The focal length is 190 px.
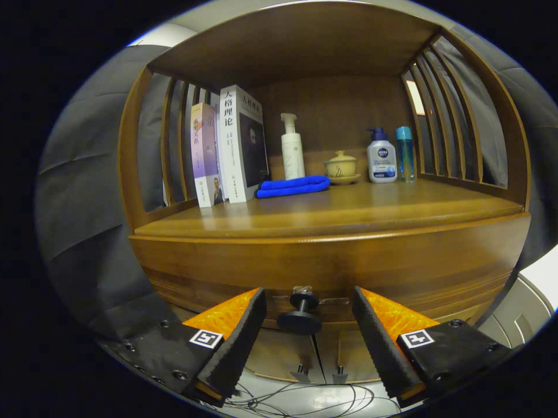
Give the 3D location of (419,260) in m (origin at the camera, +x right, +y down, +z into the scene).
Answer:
(0.110, 0.047, 0.117)

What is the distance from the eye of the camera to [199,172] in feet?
1.098

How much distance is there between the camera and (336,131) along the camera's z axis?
433 mm

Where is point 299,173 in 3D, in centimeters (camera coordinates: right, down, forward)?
(4.0, -8.4, 38.6)

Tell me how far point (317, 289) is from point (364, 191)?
206 mm

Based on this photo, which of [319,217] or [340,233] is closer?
[340,233]

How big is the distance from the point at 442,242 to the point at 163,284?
332 millimetres

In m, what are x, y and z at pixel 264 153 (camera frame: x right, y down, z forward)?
(-0.039, -0.157, 0.455)

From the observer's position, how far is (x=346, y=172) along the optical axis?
36.9cm

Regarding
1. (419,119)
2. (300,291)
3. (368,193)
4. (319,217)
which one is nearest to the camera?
(300,291)

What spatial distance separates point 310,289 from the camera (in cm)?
14.6

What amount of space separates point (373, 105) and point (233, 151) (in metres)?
0.378

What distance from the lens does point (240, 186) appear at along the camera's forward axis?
13.03 inches

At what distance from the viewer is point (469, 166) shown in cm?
18.3

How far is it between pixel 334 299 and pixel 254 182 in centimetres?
29.4

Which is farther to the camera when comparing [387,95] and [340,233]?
[387,95]

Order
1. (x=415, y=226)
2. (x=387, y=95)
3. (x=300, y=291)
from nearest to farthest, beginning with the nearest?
(x=415, y=226) < (x=300, y=291) < (x=387, y=95)

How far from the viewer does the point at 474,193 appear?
16.5cm

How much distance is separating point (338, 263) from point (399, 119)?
0.476 meters

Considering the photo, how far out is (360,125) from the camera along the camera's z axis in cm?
41.1

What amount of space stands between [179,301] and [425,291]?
0.296 meters

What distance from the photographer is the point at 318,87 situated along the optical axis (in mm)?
415

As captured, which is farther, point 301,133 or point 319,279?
point 301,133
